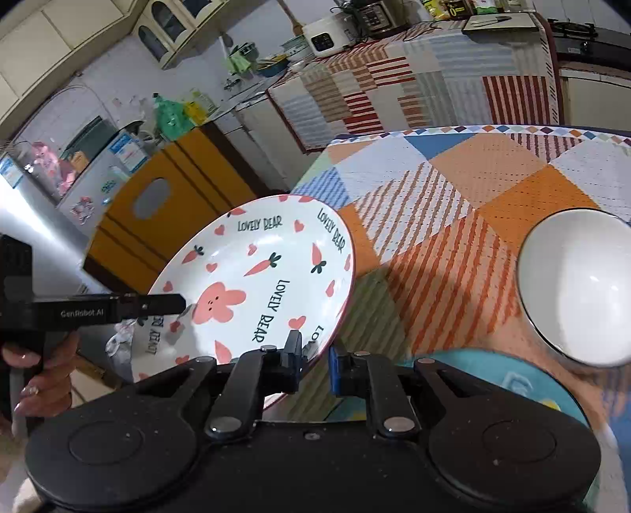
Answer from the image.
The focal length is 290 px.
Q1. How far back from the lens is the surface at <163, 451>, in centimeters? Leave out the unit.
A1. 4.5

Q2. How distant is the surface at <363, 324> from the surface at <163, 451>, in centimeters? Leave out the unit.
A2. 23.8

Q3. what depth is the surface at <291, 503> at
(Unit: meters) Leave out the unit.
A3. 0.038

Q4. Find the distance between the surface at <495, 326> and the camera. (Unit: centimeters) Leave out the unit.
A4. 19.8

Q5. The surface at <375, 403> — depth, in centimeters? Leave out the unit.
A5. 6.6

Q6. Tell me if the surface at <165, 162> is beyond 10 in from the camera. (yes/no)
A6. Yes.

